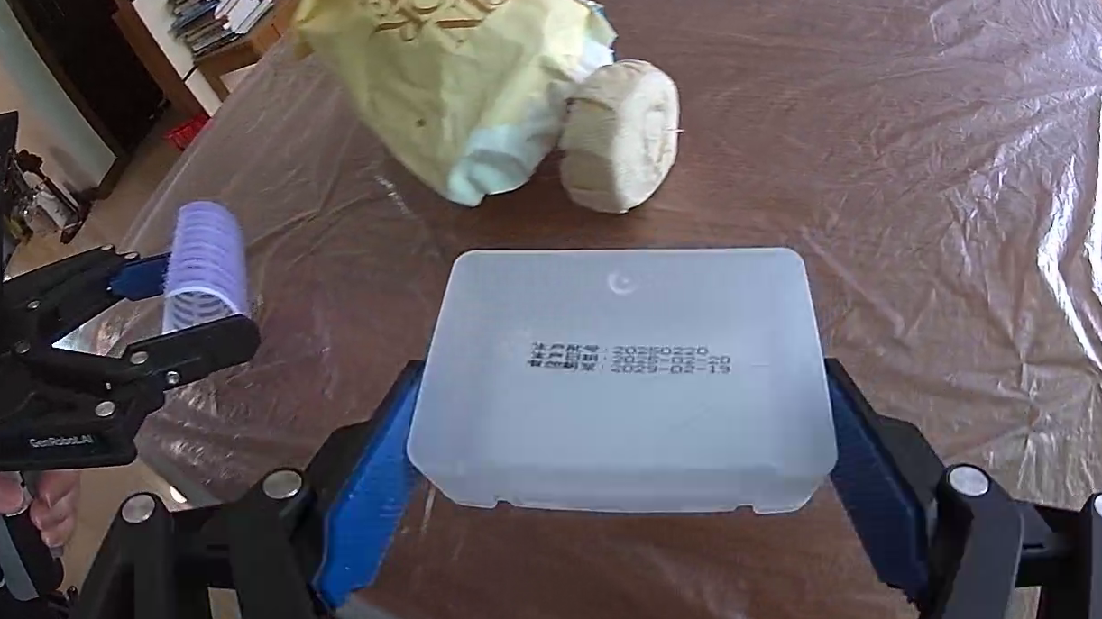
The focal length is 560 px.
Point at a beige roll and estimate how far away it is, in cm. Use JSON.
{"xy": [621, 147], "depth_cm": 18.6}
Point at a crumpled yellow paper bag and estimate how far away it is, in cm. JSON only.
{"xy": [445, 57], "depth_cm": 18.5}
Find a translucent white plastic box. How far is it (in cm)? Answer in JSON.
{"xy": [621, 381], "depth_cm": 10.2}
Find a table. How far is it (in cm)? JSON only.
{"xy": [968, 164], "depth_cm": 20.0}
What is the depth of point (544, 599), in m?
0.136
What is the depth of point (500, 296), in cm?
11.8
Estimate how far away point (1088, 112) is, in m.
0.203
